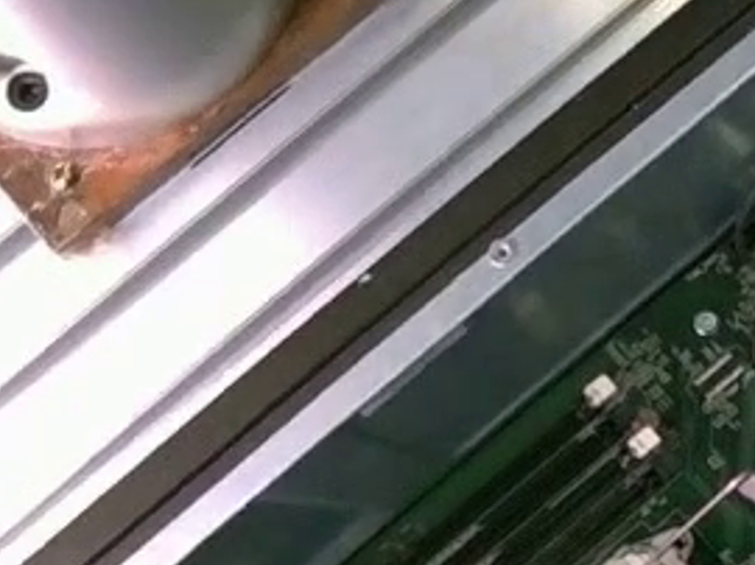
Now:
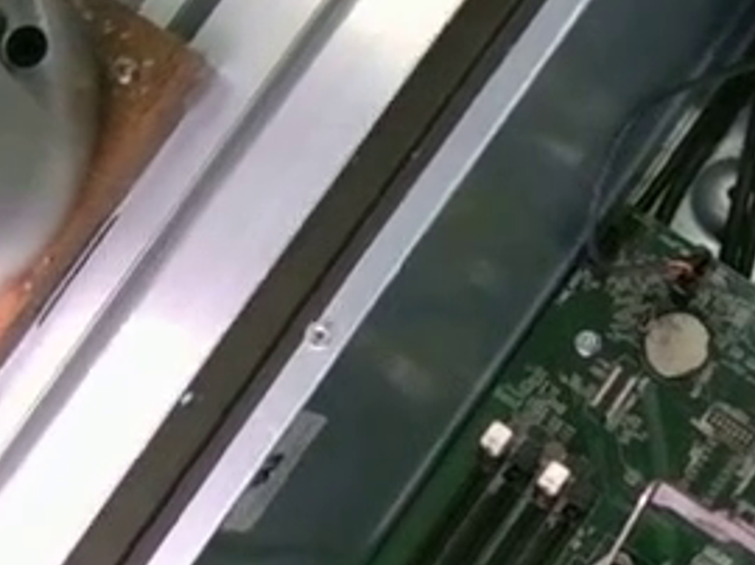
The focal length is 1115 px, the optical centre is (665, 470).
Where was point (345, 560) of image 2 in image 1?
[427, 467]
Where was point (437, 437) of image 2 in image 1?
[543, 374]
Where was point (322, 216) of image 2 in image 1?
[535, 142]
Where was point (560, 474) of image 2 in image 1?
[651, 439]
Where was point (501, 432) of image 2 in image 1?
[606, 385]
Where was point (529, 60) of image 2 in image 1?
out of view
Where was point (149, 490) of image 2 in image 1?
[308, 354]
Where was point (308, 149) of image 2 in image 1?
[487, 69]
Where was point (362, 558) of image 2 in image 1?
[441, 469]
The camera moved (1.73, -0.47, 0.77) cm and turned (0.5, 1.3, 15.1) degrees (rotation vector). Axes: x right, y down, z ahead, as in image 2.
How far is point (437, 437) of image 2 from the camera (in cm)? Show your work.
Match in image 1: (543, 374)
Lens distortion: small
Corrected for the turn = (543, 374) rotated by (-0.5, -1.3, -15.1) degrees = (498, 422)
Parallax in x = 498 - 437 = 61 px
Pixels from centre = 498 - 665 = -167 px
Depth = (focal length * move right - pixels from centre * move ahead) / parallax = (1115 * 1.73 - (-167) * 0.77) / 61 = (1928.95 - (-128.59)) / 61 = 2057.54 / 61 = 33.7 cm
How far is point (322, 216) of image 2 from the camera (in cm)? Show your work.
Match in image 1: (535, 142)
Lens distortion: small
Corrected for the turn = (535, 142) rotated by (-0.5, -1.3, -15.1) degrees = (430, 200)
Parallax in x = 430 - 322 = 108 px
Pixels from centre = 430 - 665 = -235 px
Depth = (focal length * move right - pixels from centre * move ahead) / parallax = (1115 * 1.73 - (-235) * 0.77) / 108 = (1928.95 - (-180.95)) / 108 = 2109.9 / 108 = 19.5 cm
